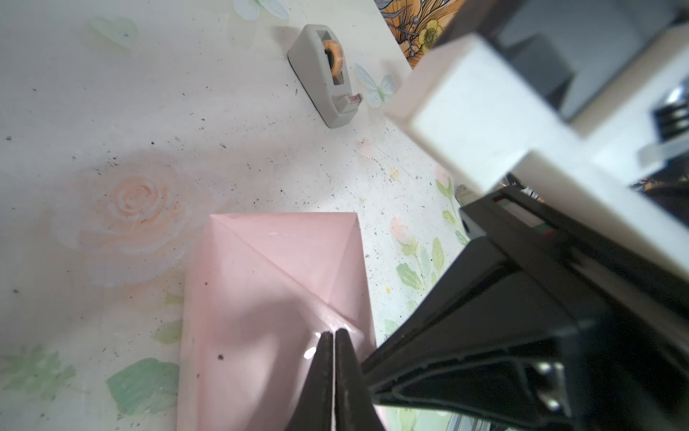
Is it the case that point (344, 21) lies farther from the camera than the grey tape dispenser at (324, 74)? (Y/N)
Y.

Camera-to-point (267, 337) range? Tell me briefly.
Point (267, 337) sits about 9.2 cm away.

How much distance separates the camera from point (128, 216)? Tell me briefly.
Looks like 19.0 cm.

